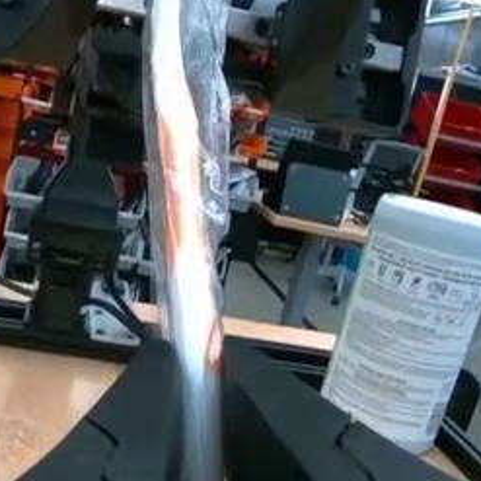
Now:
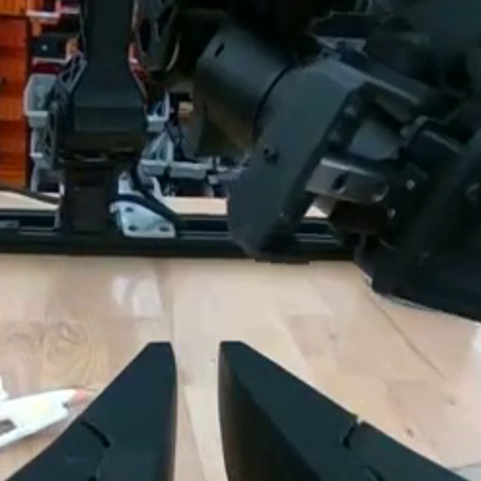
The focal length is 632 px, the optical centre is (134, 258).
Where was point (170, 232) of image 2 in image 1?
[135, 341]
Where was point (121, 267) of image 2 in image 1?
[84, 370]
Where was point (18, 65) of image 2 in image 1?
[5, 144]
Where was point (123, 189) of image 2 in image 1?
[95, 293]
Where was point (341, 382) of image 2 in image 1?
out of view
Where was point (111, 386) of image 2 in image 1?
on the gripper
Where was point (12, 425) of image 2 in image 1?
out of view
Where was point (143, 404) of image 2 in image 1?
on the gripper
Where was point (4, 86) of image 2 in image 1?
out of view
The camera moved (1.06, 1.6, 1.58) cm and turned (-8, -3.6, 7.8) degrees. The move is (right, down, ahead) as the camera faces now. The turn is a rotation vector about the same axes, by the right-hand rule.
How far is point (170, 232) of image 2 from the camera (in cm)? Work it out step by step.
Match in image 1: (135, 341)
Lens distortion: small
Without the rotation = (135, 341) rotated by (8, 3.6, -7.8) degrees = (180, 249)
Shift in y = 249 - 232 = 17 px
Pixels from centre = 249 - 258 = -9 px
Depth = (focal length · move down - pixels from centre · move ahead) / shift = (632 · 1.6 - (-9) · 1.58) / 17 = (1011.2 - (-14.22)) / 17 = 1025.42 / 17 = 60.3 cm
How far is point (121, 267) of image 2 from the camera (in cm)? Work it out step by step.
Match in image 1: (84, 370)
Lens distortion: small
Without the rotation = (84, 370) rotated by (8, 3.6, -7.8) degrees = (134, 284)
Shift in y = 284 - 267 = 17 px
Pixels from centre = 284 - 258 = 26 px
Depth = (focal length · move down - pixels from centre · move ahead) / shift = (632 · 1.6 - 26 · 1.58) / 17 = (1011.2 - 41.08) / 17 = 970.12 / 17 = 57.1 cm
